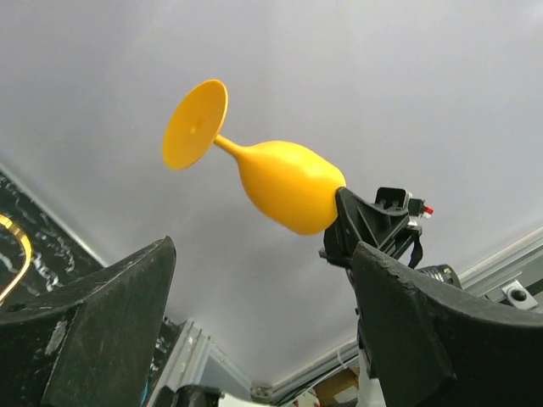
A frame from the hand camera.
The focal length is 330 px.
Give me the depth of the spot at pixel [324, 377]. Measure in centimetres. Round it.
Looking through the camera, the spot at pixel [324, 377] is about 80 cm away.
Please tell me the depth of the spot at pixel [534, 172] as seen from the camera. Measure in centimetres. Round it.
In this image, the depth of the spot at pixel [534, 172] is roughly 61 cm.
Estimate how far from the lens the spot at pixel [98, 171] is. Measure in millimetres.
The spot at pixel [98, 171] lies at roughly 695 mm from the camera.
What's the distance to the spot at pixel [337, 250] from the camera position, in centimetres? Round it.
In camera coordinates, the spot at pixel [337, 250] has a depth of 36 cm.
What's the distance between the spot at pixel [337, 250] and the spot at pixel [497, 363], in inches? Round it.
A straight line from the spot at pixel [337, 250] to the spot at pixel [497, 363] would be 12 in long.
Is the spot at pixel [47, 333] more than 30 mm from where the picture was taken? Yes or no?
yes
